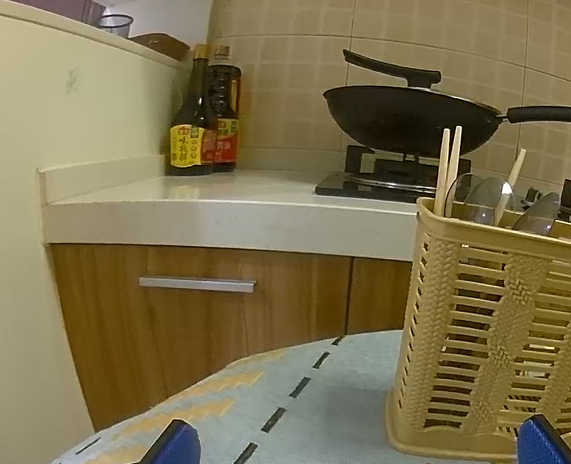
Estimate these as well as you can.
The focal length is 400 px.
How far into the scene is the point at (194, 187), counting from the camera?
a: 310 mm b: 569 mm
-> b: 569 mm
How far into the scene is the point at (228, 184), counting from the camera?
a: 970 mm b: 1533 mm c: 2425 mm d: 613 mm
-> d: 613 mm
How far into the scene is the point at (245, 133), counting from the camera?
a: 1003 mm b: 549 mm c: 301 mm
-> a: 1003 mm
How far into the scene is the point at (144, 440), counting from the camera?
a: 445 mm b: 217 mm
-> b: 217 mm
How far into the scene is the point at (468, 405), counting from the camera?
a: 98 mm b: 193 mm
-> b: 193 mm
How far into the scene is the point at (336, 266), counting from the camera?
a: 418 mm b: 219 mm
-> a: 418 mm
